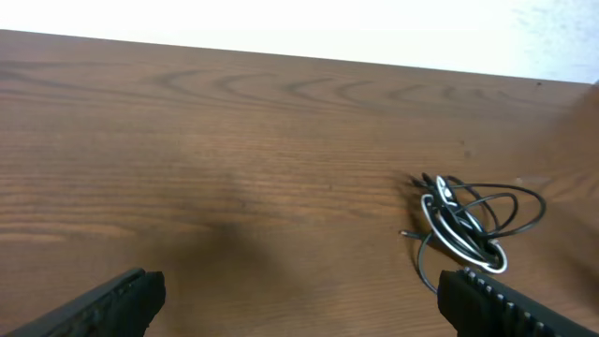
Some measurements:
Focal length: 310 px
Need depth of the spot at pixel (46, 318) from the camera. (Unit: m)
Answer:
around 0.060 m
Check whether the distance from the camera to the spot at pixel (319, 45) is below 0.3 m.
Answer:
no
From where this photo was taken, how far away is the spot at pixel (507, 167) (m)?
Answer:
around 0.507 m
